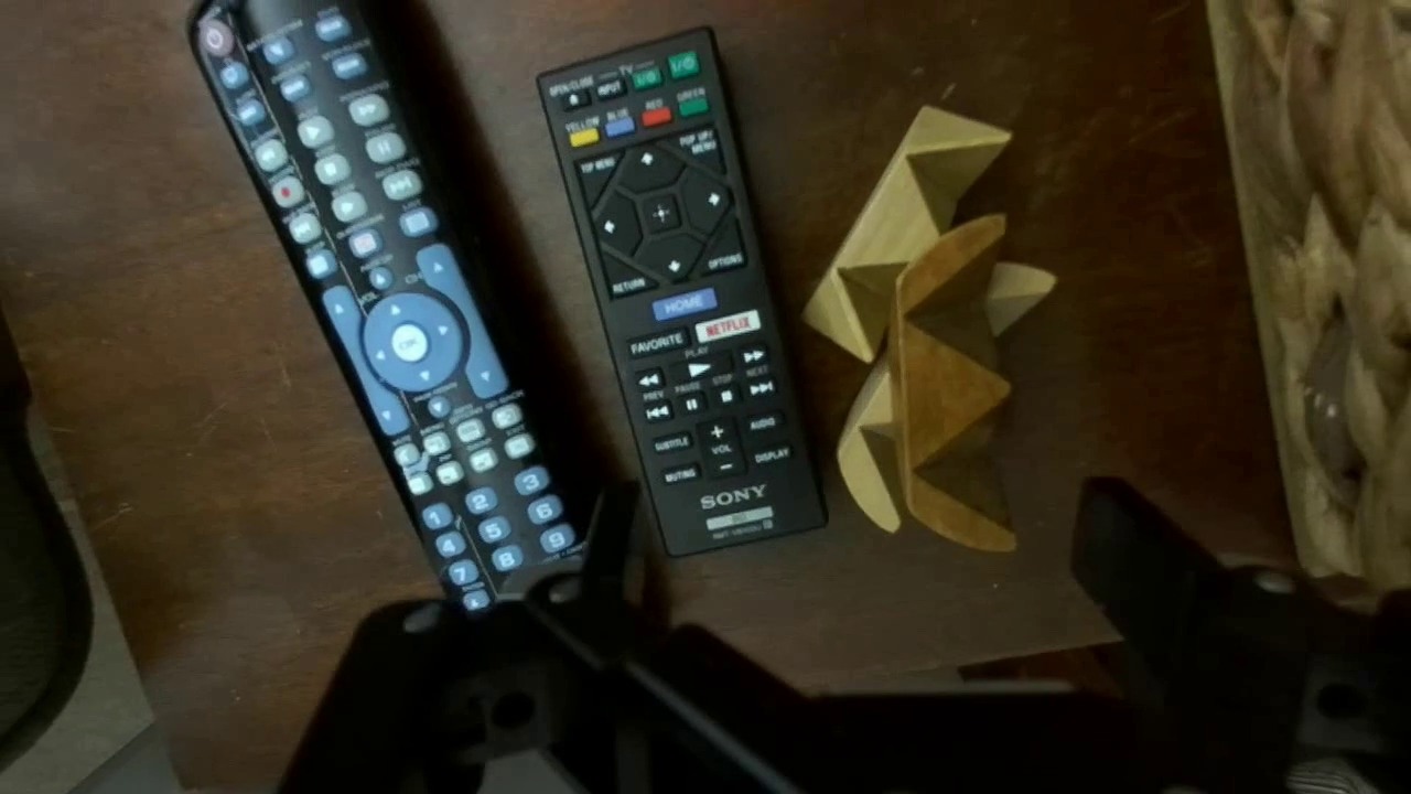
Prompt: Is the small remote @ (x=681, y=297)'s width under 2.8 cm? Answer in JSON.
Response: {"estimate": false}

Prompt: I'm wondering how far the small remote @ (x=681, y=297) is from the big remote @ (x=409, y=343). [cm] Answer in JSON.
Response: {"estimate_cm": 6.9}

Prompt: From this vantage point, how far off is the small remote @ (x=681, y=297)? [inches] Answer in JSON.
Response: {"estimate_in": 8.0}

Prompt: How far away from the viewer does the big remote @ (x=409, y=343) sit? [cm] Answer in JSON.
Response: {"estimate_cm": 20.3}

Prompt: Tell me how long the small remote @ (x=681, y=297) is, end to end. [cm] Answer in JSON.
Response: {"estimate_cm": 12.7}

